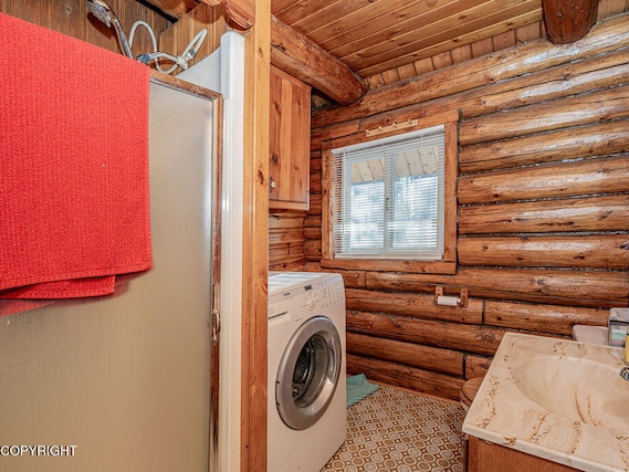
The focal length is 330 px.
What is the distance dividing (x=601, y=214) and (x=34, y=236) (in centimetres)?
263

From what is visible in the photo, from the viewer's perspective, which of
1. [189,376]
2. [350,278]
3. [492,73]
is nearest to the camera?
[189,376]

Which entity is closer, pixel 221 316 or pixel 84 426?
pixel 84 426

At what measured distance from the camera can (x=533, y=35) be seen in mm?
2158

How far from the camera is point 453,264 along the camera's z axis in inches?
95.7

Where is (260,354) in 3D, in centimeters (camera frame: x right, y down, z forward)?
(-21, 46, 127)

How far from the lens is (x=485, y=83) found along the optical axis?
2323 millimetres

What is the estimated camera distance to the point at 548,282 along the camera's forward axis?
213 centimetres

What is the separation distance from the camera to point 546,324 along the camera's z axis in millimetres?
2141

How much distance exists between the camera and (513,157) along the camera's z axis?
2.22 meters

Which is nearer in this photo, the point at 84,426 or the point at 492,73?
the point at 84,426

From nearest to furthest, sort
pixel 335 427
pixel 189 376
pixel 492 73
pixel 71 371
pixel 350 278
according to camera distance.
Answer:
pixel 71 371
pixel 189 376
pixel 335 427
pixel 492 73
pixel 350 278

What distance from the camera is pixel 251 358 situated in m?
1.24

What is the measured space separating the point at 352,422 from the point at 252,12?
2.36 meters

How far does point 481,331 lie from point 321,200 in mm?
1658

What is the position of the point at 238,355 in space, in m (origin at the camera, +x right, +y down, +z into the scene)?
(-0.28, 0.44, 1.20)

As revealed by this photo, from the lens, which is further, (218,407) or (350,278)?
(350,278)

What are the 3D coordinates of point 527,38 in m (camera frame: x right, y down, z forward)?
(1.38, -1.28, 2.18)

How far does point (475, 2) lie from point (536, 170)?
1.07 m

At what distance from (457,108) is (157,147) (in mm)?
2152

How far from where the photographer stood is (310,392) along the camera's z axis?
1790 mm

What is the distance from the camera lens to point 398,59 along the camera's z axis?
2.50 m

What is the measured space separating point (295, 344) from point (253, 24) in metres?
1.32
